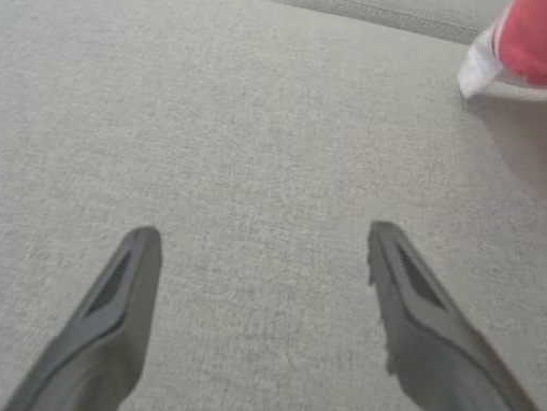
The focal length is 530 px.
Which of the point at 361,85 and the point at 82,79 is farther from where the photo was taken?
the point at 361,85

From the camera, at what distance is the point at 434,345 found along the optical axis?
0.258 feet

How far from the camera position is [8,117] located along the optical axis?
0.253m

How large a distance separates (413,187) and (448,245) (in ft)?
0.125

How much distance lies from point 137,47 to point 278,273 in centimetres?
19.1

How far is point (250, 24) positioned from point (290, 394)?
0.288 meters

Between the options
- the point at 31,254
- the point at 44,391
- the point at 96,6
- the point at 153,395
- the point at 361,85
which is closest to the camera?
the point at 44,391

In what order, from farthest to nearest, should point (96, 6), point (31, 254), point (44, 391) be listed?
1. point (96, 6)
2. point (31, 254)
3. point (44, 391)

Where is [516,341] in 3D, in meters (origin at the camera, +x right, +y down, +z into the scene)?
(0.097, 0.054, 0.211)

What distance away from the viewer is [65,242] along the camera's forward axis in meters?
0.205

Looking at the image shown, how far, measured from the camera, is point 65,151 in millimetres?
241

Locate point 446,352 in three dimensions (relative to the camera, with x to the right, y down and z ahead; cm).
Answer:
(2.5, 2.1, 7.7)

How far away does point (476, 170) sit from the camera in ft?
0.941

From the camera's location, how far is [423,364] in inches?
3.21

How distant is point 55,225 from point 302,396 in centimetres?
11.7

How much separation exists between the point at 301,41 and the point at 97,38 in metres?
0.142

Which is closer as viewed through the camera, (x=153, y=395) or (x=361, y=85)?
(x=153, y=395)

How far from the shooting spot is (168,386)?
0.175 metres

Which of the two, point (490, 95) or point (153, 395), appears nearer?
point (153, 395)

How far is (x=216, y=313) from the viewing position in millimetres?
195

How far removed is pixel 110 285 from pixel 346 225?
162 mm

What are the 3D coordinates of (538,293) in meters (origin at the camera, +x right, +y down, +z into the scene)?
(0.115, 0.038, 0.231)

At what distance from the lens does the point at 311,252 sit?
8.81 inches
